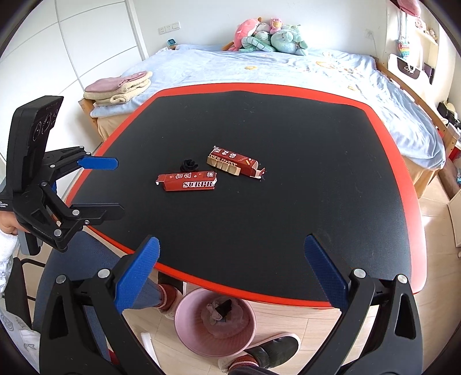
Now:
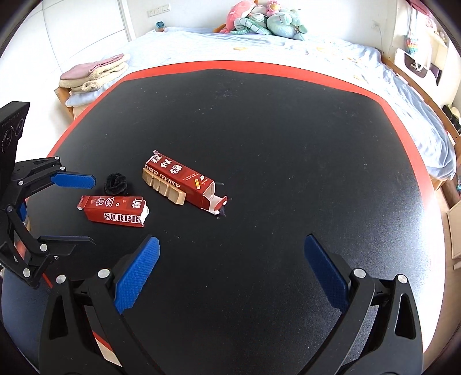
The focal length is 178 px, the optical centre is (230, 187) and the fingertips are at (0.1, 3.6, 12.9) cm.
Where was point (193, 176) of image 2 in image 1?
[244, 159]
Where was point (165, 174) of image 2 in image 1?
[226, 158]
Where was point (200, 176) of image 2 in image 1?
[248, 158]
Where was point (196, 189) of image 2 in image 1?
[248, 165]
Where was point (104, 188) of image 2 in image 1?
[182, 167]
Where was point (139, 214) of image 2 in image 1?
[212, 180]
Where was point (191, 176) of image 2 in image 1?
[243, 158]
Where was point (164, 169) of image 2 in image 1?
[225, 155]
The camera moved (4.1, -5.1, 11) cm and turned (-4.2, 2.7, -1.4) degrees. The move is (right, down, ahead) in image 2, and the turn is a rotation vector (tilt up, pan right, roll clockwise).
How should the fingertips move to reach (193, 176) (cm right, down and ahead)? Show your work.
Match in image 1: (244, 159)
Lens distortion: small
Without the rotation = (244, 159) rotated by (4.2, -2.7, 1.4) degrees = (237, 146)
Parallax in x = 237 - 193 = 44 px
Pixels from centre = 237 - 230 = 7 px
Depth = (focal length · move right - pixels from centre · move ahead) / parallax = (178 · 4.1 - 7 · 11) / 44 = (729.8 - 77) / 44 = 652.8 / 44 = 14.8 cm
Right of the camera = (x - centre x) · depth / focal length = (193 - 230) · 14.8 / 178 = -3.1 cm
Down from the camera = (y - centre y) · depth / focal length = (176 - 187) · 14.8 / 178 = -0.9 cm
From the fingertips = (right, down, depth) - fingertips = (-3.1, -0.9, 14.8) - (0.1, 3.6, 12.9) = (-3.2, -4.5, 1.9) cm
Between the fingers? no
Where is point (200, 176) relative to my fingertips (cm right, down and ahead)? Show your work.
Match in image 1: (248, 158)
Lens distortion: small
Without the rotation = (248, 158) rotated by (4.2, -2.7, 1.4) degrees = (241, 145)
Parallax in x = 241 - 200 = 41 px
Pixels from centre = 241 - 230 = 11 px
Depth = (focal length · move right - pixels from centre · move ahead) / parallax = (178 · 4.1 - 11 · 11) / 41 = (729.8 - 121) / 41 = 608.8 / 41 = 14.8 cm
Right of the camera = (x - centre x) · depth / focal length = (200 - 230) · 14.8 / 178 = -2.5 cm
Down from the camera = (y - centre y) · depth / focal length = (176 - 187) · 14.8 / 178 = -0.9 cm
From the fingertips = (right, down, depth) - fingertips = (-2.5, -0.9, 14.8) - (0.1, 3.6, 12.9) = (-2.6, -4.5, 1.9) cm
Between the fingers? no
